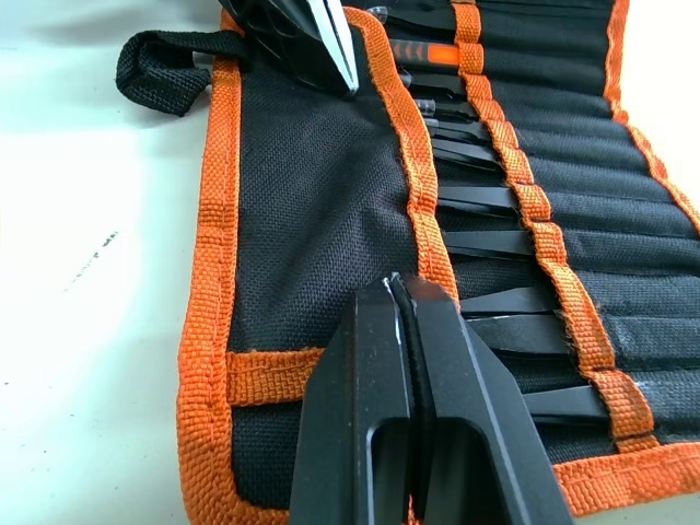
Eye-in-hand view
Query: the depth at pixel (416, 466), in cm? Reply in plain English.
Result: Estimated at 6 centimetres.
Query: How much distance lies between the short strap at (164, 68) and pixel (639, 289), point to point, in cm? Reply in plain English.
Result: About 16 centimetres.
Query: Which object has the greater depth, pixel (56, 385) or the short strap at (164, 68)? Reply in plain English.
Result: Looks like the short strap at (164, 68).
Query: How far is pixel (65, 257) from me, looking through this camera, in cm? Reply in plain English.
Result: Its depth is about 11 centimetres.
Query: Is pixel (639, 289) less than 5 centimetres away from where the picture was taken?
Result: No
